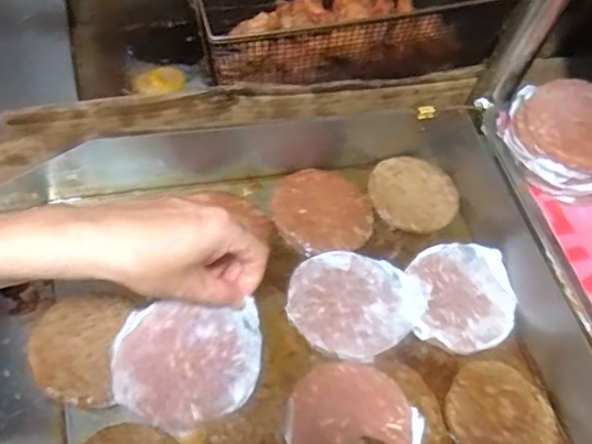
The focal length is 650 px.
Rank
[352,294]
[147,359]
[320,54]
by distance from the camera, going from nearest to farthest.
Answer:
1. [147,359]
2. [352,294]
3. [320,54]

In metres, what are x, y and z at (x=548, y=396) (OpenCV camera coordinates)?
(0.217, 0.150, 0.554)

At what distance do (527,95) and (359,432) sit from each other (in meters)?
0.33

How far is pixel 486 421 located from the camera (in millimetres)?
528

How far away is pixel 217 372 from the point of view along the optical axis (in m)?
0.49

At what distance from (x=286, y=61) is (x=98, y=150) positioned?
0.22m

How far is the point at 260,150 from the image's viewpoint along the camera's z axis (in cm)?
61.8

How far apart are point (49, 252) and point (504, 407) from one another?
14.96 inches

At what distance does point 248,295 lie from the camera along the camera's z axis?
46.1 centimetres

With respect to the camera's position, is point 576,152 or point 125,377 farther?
point 576,152

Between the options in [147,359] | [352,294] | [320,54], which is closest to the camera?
[147,359]

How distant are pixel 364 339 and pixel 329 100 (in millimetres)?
232

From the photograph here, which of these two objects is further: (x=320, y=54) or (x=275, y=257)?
(x=320, y=54)

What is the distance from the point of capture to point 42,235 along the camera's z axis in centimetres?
37.3

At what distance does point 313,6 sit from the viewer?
0.72 m

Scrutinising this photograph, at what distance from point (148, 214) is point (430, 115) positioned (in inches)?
12.72

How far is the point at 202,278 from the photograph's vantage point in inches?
16.75

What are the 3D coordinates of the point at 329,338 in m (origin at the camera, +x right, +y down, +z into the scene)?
(0.028, 0.099, 0.548)

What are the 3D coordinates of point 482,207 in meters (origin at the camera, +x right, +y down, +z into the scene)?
(0.182, -0.014, 0.633)

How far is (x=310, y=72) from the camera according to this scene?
0.68 metres

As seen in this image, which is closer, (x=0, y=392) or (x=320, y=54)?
(x=0, y=392)

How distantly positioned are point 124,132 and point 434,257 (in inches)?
11.97

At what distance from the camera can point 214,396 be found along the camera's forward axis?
490mm
